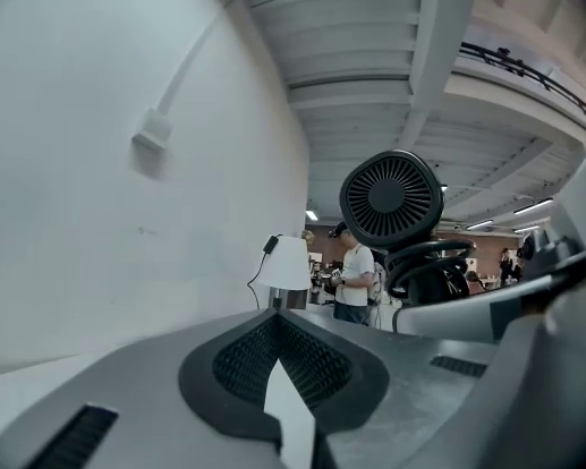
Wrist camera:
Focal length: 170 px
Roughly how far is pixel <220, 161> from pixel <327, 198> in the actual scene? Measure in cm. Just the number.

378.2

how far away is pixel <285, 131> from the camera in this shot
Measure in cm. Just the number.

130.2

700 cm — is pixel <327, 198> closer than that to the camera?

yes

